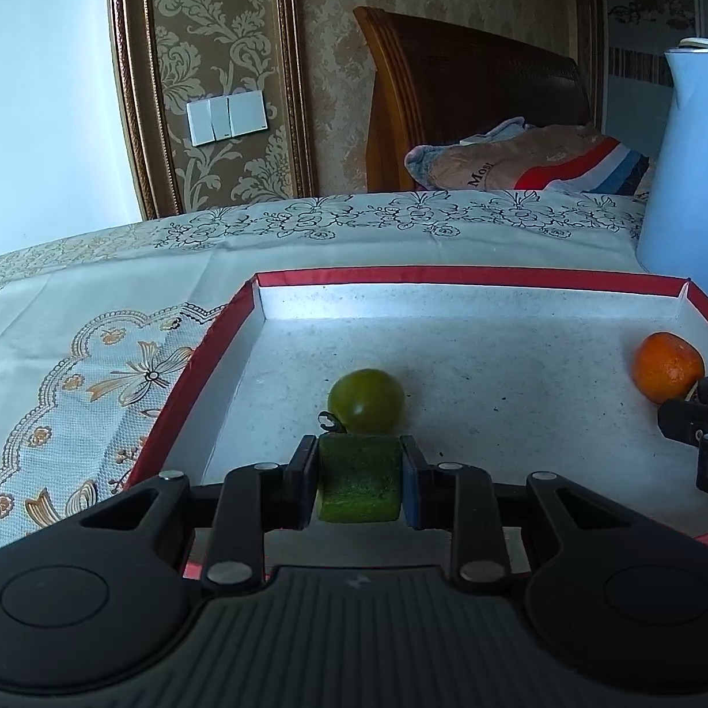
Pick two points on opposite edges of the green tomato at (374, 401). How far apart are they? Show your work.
True size ≈ 3.4 cm
Edge pixels: (328, 401), (404, 401)
Size in the image = 404 - 328 = 76 px
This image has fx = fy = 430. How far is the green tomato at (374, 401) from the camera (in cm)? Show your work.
Depth = focal length * true size / size in the image = 430 * 3.4 / 76 = 19.2 cm
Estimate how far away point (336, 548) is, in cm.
15.4
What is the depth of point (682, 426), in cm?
16.1
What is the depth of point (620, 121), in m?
2.59
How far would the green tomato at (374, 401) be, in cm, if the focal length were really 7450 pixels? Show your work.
Depth = focal length * true size / size in the image = 7450 * 3.4 / 76 = 333.3 cm
